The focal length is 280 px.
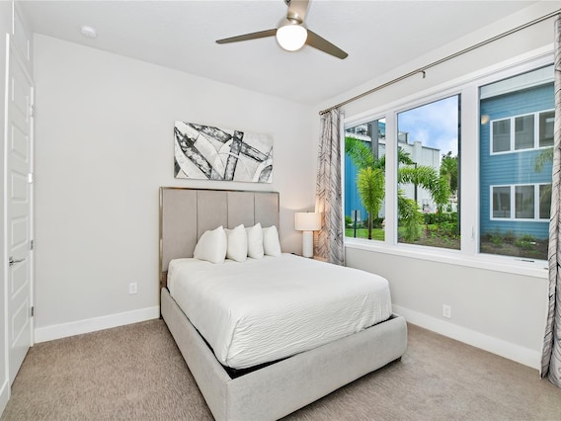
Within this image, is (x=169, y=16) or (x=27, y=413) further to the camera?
(x=169, y=16)

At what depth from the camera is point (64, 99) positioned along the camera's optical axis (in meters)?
2.79

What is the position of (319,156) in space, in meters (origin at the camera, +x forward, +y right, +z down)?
(4.24, 0.59, -0.80)

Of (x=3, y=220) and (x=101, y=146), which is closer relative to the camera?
(x=3, y=220)

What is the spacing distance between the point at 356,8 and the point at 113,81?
2.50 meters

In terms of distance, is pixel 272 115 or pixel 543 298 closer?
pixel 543 298

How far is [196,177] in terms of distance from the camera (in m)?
3.45

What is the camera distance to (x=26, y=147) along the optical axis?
2446 millimetres

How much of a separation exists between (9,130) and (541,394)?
4005 mm

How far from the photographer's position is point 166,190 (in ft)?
10.5

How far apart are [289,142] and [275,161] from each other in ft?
1.36

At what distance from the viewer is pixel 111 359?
2.36 meters

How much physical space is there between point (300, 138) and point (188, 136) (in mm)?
1770

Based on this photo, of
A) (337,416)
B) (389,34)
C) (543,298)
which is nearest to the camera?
(337,416)

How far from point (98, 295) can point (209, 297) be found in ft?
5.68

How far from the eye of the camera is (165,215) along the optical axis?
10.5 ft

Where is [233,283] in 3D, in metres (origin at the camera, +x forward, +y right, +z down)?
(2.13, -0.35, 0.54)

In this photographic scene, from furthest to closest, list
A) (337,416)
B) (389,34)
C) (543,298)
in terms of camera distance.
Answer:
(389,34)
(543,298)
(337,416)

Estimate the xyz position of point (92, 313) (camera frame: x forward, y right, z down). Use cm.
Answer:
(290, -190, 104)

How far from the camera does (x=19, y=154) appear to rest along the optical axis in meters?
2.24

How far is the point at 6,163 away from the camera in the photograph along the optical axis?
1870 mm

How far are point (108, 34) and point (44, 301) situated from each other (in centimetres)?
257

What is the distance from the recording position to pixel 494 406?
177cm
